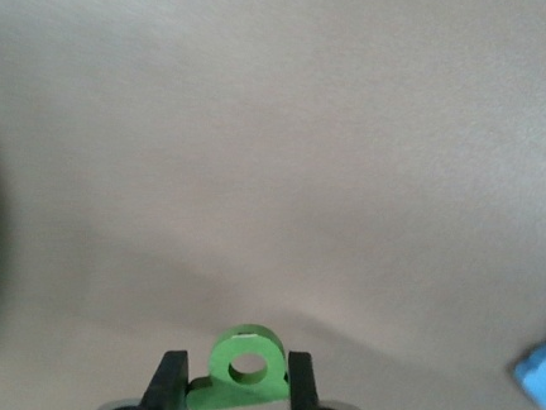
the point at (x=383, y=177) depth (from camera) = 18.3 cm
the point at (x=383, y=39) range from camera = 17.5 cm
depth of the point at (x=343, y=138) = 18.2 cm
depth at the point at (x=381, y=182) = 18.4 cm
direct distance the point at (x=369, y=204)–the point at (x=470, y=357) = 7.5 cm
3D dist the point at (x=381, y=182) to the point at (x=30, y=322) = 15.4 cm
